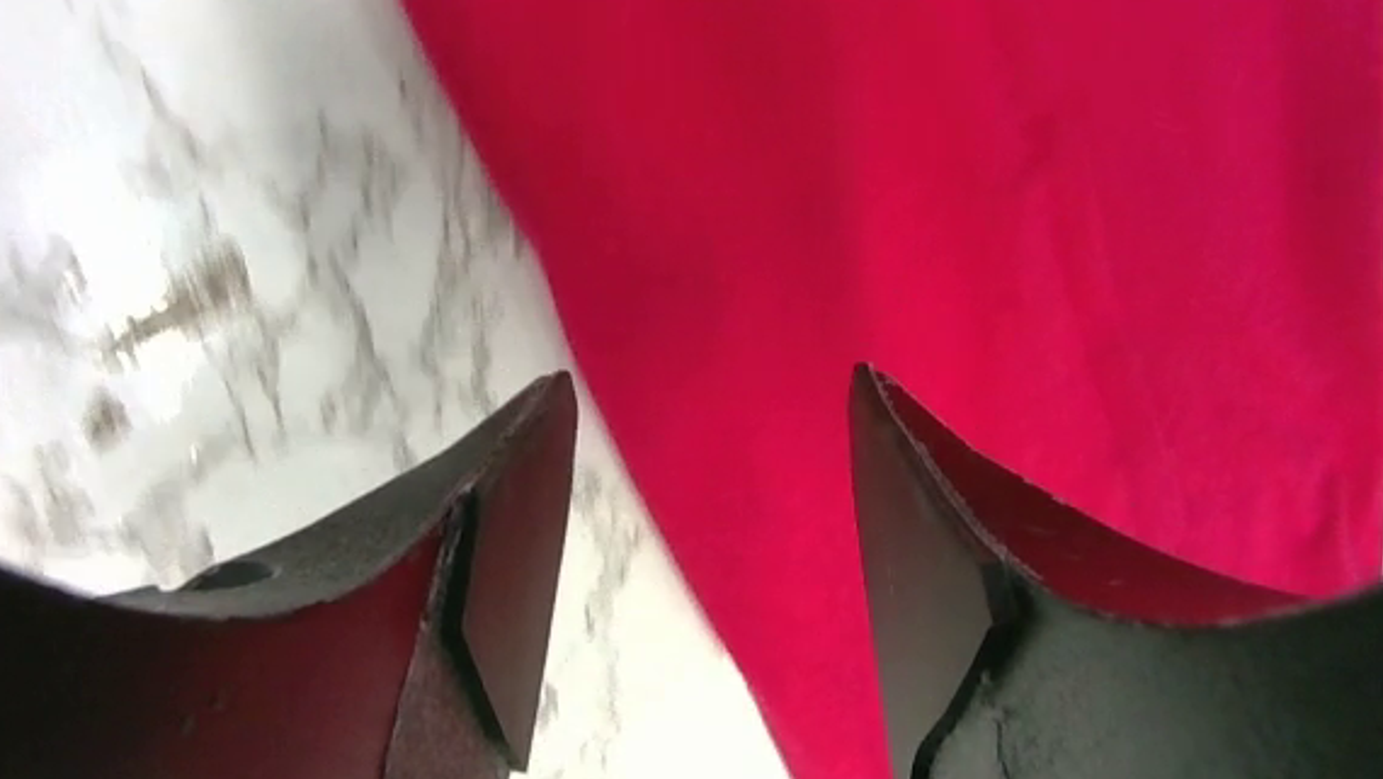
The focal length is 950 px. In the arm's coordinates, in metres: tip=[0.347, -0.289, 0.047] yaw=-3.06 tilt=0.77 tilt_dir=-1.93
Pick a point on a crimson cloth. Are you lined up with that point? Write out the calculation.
Crimson cloth: at (923, 32)
Going straight down, the gripper lands at: (642, 344)
Offset right in the picture ≈ 0.055 m
Offset up in the picture ≈ 0.057 m
Picture right, in the arm's axes = (cos(yaw), sin(yaw)) = (cos(-3.06), sin(-3.06)) = (-0.997, -0.082)
Picture up, in the arm's axes = (-sin(yaw), cos(yaw)) = (0.082, -0.997)
Move = offset right × picture right + offset up × picture up = 0.055 × (-0.997, -0.082) + 0.057 × (0.082, -0.997) = (-0.050, -0.061) m
New position = tip + move = (0.347, -0.289) + (-0.050, -0.061) = (0.297, -0.350) m
Distance to move = √((-0.050)² + (-0.061)²) = 0.079 m
Lined up (within 0.02 m)? 0.079 ≥ 0.02, so no
